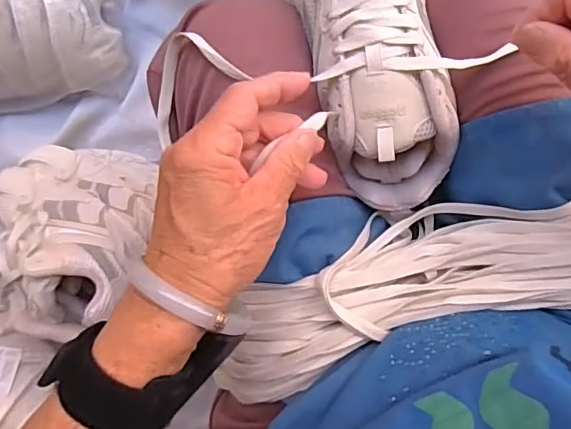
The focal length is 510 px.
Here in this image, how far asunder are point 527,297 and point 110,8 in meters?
0.641

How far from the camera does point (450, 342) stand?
0.307 m

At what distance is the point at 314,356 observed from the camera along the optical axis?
0.348 m

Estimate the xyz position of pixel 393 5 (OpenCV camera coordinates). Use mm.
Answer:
(68, -130, 296)

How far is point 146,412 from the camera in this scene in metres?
0.265

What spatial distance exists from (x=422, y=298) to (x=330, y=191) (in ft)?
0.307

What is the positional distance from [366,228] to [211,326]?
14.6 centimetres

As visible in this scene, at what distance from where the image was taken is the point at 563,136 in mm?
308

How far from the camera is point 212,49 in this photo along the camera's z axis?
0.330 metres

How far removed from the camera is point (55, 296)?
0.543 metres

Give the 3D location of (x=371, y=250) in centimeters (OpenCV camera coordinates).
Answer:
(6.1, 2.3, 35.0)

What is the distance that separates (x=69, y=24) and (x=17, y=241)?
0.937 ft

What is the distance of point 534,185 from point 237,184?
0.195m

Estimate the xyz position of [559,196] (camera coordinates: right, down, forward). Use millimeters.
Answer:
(182, -11, 310)

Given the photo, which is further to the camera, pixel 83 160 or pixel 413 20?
pixel 83 160

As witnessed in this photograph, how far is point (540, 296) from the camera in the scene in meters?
0.307

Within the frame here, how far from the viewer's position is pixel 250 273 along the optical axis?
264 mm

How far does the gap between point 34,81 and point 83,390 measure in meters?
0.570

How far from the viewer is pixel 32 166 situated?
63.6 cm
